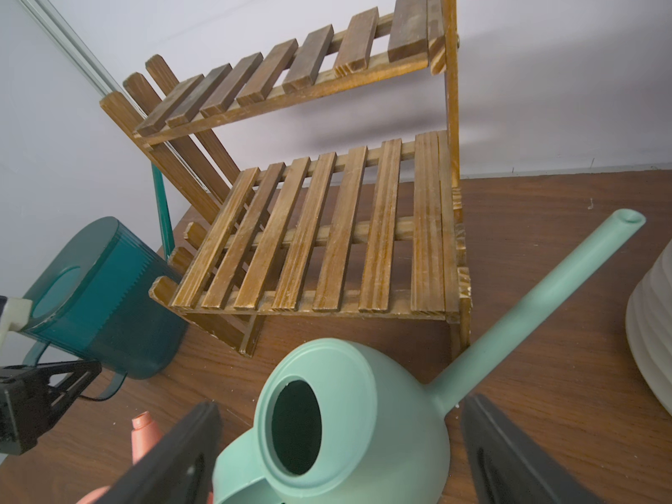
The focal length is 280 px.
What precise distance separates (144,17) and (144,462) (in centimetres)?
62.4

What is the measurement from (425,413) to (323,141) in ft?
1.441

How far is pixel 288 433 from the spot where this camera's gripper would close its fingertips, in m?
0.113

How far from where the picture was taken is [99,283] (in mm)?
361

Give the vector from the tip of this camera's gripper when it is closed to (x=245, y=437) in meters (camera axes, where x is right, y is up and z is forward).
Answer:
(-0.057, -0.062, 0.087)

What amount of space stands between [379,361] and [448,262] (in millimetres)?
86

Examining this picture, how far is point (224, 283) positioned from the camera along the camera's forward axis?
0.282 meters

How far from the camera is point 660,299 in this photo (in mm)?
222

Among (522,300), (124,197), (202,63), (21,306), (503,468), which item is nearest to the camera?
(503,468)

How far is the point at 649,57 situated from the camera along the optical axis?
30.9 cm

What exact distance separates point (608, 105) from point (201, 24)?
1.865 feet

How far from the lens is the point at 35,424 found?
0.282 metres

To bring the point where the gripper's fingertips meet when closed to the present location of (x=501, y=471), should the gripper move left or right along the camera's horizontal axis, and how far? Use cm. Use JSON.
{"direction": "right", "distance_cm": 4.5}

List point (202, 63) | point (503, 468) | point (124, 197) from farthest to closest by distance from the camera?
point (124, 197), point (202, 63), point (503, 468)

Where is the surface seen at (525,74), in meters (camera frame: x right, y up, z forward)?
(0.229, 0.201, 0.351)

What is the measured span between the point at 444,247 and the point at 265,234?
0.176m

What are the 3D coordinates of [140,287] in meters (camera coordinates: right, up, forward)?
(-0.286, -0.049, 0.402)

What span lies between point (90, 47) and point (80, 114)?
0.119 metres

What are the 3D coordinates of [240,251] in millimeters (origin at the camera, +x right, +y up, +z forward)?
(-102, 0, 300)

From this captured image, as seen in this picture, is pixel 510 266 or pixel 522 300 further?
pixel 510 266

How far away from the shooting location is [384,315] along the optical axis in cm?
21.9

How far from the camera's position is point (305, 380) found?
7.30 inches

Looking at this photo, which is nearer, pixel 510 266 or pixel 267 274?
pixel 267 274

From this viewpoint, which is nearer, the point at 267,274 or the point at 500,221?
the point at 267,274

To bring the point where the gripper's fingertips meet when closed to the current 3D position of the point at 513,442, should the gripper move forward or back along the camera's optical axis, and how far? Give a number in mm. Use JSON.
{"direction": "back", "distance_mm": 23}

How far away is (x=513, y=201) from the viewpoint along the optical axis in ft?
1.349

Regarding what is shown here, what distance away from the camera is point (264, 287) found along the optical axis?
0.262 m
